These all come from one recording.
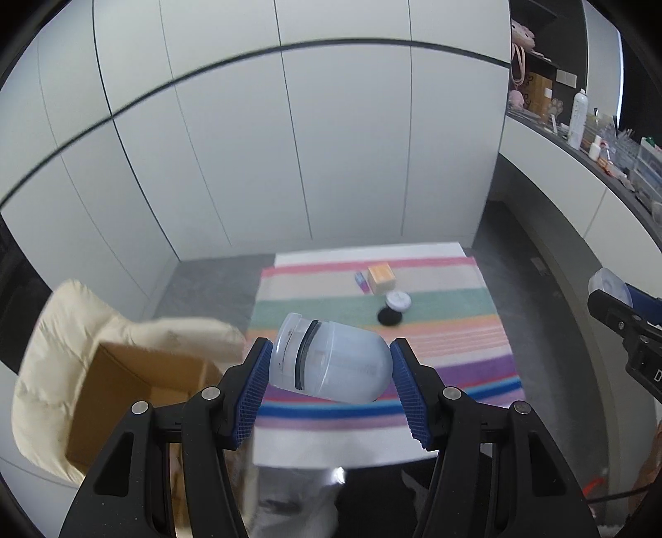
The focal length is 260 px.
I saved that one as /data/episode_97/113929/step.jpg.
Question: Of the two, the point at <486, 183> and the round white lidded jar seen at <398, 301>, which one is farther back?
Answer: That would be the point at <486, 183>.

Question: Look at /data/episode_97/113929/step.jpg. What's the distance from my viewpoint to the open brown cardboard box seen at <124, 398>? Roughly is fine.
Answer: 39 centimetres, roughly.

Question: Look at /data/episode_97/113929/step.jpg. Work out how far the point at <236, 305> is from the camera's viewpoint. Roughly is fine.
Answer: Depth: 120 centimetres.

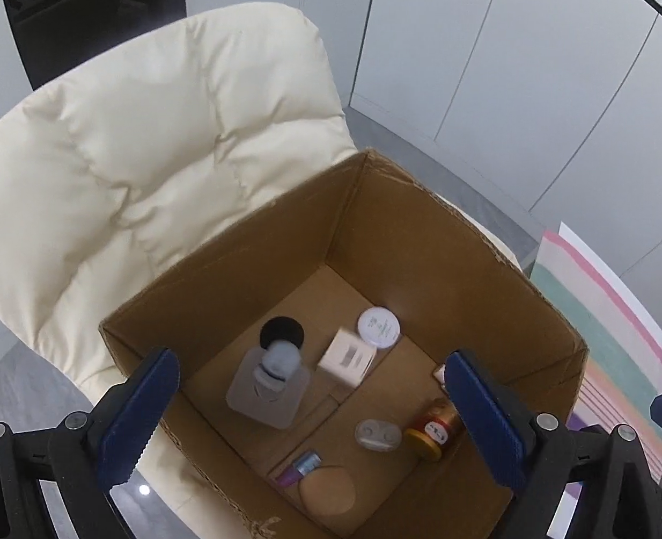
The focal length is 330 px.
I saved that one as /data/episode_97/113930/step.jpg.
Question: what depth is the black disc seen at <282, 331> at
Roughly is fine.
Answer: The black disc seen at <282, 331> sits about 41 centimetres away.

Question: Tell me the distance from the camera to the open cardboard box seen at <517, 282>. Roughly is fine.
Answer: The open cardboard box seen at <517, 282> sits about 27 centimetres away.

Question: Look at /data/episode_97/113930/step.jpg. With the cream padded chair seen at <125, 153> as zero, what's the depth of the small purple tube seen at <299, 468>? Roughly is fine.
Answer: It's 4 centimetres farther away.

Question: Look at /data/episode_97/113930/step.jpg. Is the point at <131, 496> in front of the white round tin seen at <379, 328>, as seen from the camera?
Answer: no

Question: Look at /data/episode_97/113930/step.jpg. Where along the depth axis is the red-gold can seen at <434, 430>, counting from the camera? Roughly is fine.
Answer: The camera is 34 centimetres from the red-gold can seen at <434, 430>.

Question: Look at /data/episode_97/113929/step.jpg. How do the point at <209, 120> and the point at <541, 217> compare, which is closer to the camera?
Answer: I'd say the point at <209, 120>.

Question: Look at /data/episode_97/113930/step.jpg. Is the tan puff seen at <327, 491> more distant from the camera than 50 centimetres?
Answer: no

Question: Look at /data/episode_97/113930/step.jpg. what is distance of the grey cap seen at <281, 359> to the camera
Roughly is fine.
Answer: Estimated at 35 centimetres.

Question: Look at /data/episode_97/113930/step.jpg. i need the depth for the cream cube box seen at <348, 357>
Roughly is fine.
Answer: I'd estimate 37 centimetres.

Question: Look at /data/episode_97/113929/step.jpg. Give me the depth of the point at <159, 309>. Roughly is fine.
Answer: It's about 122 centimetres away.

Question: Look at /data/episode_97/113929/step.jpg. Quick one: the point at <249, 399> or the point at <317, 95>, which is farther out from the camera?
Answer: I'd go with the point at <317, 95>.

